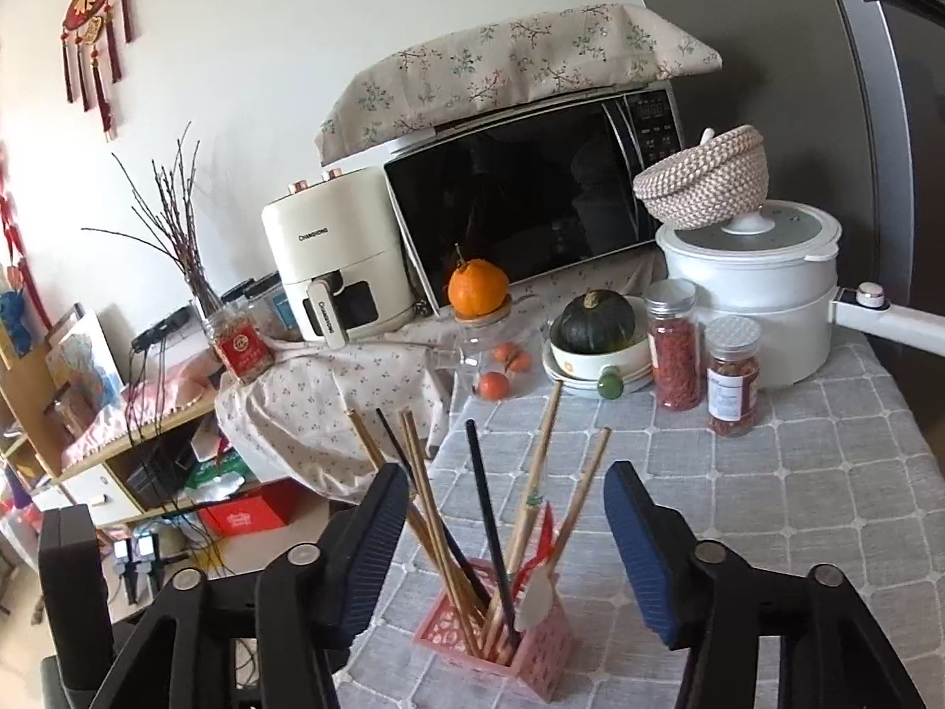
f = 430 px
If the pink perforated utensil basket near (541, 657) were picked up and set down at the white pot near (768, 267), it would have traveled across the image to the right.
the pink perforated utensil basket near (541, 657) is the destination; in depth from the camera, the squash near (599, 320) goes closer
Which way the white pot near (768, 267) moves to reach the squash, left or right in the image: left.
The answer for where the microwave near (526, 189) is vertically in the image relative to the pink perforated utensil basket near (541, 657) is up.
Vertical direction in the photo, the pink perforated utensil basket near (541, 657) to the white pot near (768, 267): up.
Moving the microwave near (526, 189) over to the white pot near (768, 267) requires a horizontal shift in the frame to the right.
